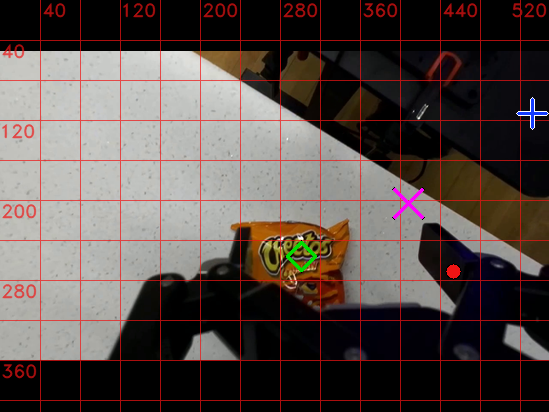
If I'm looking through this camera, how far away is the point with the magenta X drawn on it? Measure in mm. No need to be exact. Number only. 328
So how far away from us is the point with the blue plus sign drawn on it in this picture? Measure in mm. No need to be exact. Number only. 399
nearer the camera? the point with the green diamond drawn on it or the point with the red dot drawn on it point with the red dot drawn on it
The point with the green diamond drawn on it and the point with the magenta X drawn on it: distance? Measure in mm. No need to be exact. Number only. 131
